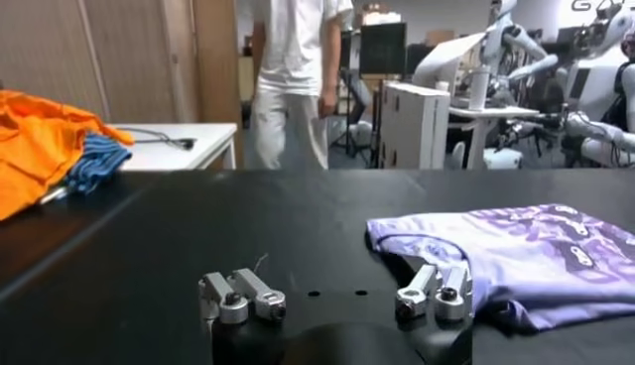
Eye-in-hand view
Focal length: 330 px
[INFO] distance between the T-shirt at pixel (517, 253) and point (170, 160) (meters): 0.77
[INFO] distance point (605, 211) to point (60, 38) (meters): 2.50
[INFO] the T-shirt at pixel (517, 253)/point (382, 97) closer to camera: T-shirt at pixel (517, 253)
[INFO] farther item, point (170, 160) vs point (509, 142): point (509, 142)
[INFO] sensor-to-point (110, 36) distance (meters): 1.83
